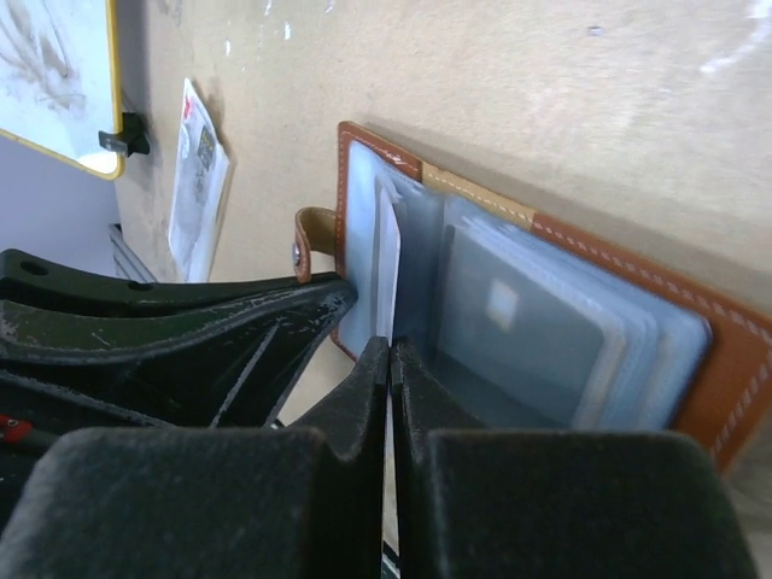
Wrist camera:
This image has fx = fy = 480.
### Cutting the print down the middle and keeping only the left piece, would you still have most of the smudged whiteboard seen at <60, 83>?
Yes.

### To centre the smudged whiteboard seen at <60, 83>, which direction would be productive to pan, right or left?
Left.

